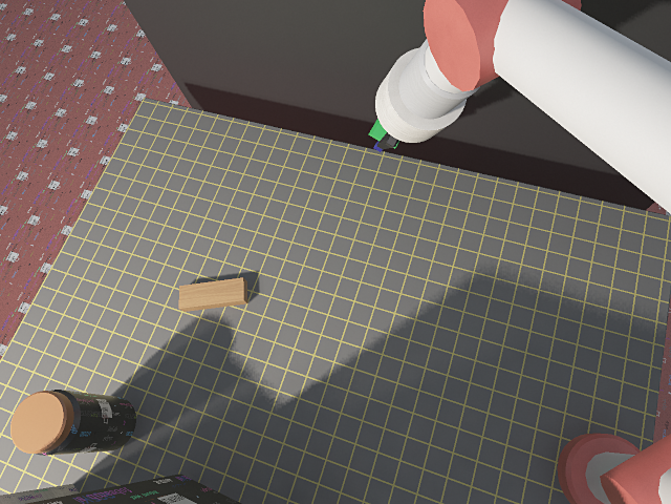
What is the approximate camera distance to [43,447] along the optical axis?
0.452 m

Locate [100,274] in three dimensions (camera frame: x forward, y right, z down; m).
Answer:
(0.661, -0.323, 0.031)

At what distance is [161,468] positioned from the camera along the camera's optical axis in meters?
0.561

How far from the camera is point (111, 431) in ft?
1.739

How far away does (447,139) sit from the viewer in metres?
0.734

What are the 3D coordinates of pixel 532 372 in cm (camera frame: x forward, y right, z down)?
(54.7, 22.6, 13.8)

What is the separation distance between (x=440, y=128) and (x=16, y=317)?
1801 mm

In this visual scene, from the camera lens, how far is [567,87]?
9.30 inches

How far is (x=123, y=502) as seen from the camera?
0.399 meters

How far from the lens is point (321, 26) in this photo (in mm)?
603

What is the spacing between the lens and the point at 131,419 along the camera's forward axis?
569 mm

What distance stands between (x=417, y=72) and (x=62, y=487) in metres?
0.580

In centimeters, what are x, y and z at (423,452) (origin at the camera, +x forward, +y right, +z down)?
(53.3, 9.8, 22.3)

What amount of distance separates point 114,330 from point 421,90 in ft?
1.615

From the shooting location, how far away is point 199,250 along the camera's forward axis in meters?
0.655

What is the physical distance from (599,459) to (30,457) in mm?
640

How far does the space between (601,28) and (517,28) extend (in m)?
0.042

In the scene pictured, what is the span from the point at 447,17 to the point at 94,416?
494 millimetres
